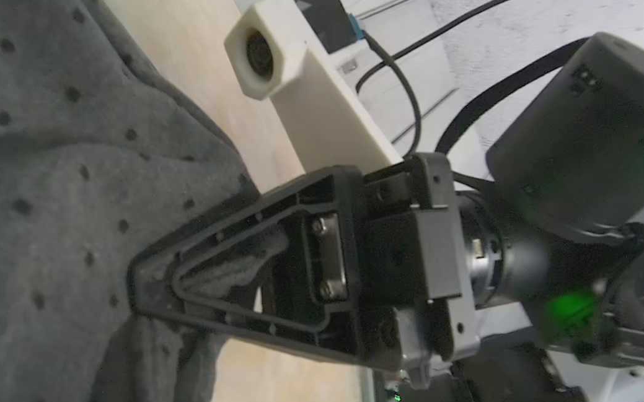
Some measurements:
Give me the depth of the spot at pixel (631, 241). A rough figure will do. ~0.21 m
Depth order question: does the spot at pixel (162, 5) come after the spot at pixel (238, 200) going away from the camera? yep
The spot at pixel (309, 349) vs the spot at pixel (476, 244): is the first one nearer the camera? yep
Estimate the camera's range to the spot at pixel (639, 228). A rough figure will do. ~0.20 m
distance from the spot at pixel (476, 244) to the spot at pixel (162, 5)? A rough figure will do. ~0.25 m
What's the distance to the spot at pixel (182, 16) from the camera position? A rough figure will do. ~0.31 m
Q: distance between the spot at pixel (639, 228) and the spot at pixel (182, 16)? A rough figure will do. ~0.30 m
